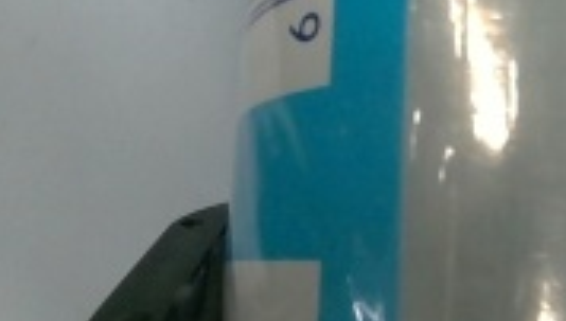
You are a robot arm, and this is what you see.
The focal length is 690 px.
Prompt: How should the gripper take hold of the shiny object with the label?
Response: Close on it gently and evenly, since its smooth, glossy surface could slip.

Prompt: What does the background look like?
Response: A plain, pale grey surface

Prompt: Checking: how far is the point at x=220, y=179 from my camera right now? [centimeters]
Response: 12.8

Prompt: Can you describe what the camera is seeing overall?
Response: A shiny, clear or silvery object with a blue and white label fills much of the right side, very close to the camera. A dark, angular part pokes out from behind it at the lower left. The rest of the view is a plain, pale grey background, and the picture is rather blurry.

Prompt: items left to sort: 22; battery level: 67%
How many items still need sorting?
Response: There are 22 items left to sort.

